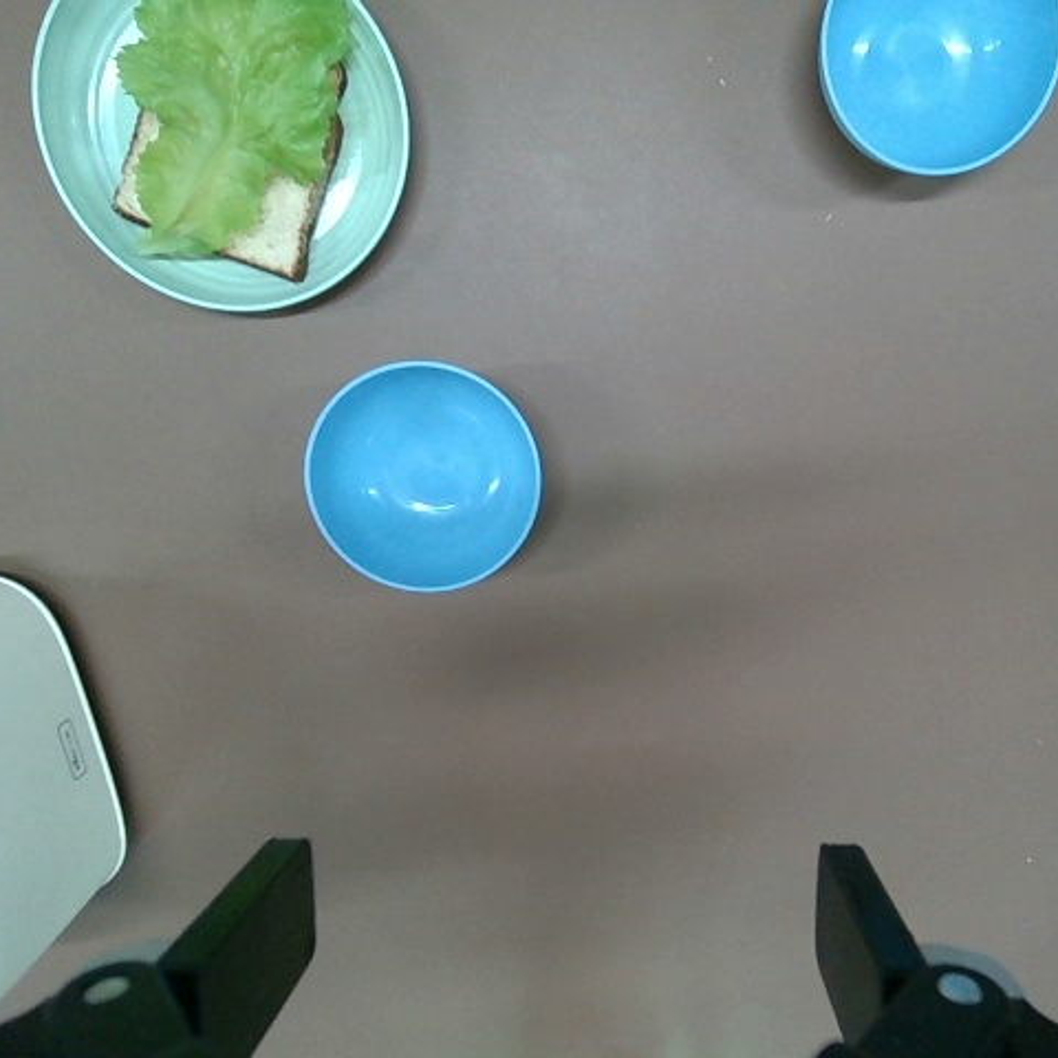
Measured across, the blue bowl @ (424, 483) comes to 133 mm.
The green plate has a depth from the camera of 465 mm.
